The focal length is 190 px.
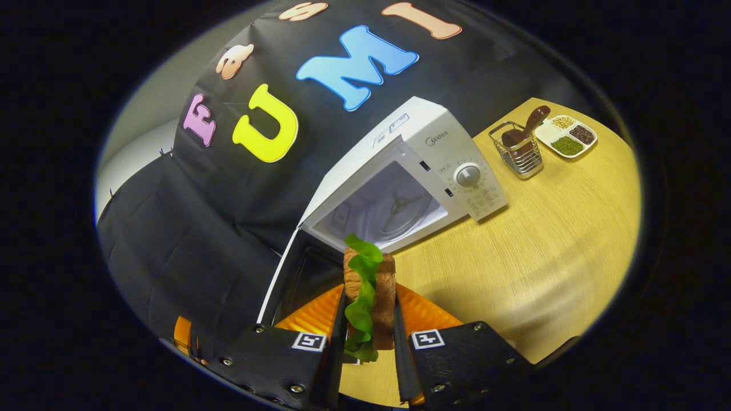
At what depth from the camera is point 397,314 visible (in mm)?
95

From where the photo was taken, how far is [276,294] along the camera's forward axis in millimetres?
254

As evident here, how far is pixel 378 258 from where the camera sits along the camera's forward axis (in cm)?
11.9

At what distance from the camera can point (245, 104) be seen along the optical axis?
494mm

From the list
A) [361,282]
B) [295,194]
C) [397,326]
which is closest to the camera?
[397,326]

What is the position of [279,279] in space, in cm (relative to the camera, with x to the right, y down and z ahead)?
(-15.6, 14.3, 27.8)

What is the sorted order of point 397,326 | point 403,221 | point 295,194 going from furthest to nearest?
point 295,194, point 403,221, point 397,326

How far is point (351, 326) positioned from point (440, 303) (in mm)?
247

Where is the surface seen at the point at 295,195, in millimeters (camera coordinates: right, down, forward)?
(-311, -68, 752)

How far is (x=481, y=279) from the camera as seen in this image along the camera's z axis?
0.244 meters

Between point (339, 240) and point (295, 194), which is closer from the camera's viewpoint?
point (339, 240)

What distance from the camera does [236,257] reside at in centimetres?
99.5

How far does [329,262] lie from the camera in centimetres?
40.4

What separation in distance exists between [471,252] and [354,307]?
0.283 metres

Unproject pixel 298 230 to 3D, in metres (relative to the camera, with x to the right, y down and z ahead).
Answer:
(-0.151, 0.054, 0.380)

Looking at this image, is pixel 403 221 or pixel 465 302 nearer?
pixel 465 302

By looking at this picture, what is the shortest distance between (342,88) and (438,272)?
2.096ft

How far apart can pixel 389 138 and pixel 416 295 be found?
0.258 meters

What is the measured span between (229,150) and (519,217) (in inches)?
40.59

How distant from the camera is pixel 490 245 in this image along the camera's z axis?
10.75 inches

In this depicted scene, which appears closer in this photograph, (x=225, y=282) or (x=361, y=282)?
(x=361, y=282)

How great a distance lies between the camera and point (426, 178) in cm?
30.1

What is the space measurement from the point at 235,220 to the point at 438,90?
1209 millimetres
